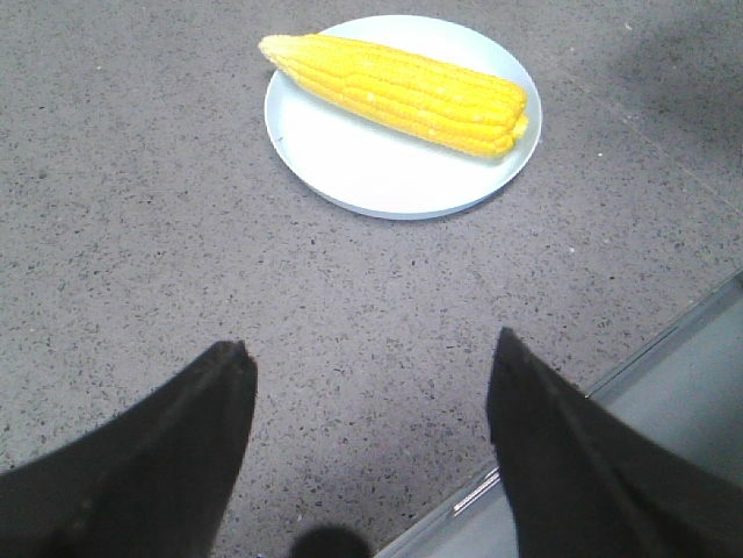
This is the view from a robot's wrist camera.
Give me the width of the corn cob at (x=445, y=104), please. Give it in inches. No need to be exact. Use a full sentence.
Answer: Measured across, the corn cob at (x=445, y=104) comes to 2 inches.
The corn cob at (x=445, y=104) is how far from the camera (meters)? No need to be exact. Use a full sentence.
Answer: In camera coordinates, the corn cob at (x=445, y=104) has a depth of 0.35 meters.
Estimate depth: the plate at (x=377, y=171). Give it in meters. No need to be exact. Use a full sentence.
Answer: From where the picture was taken, the plate at (x=377, y=171) is about 0.37 meters away.
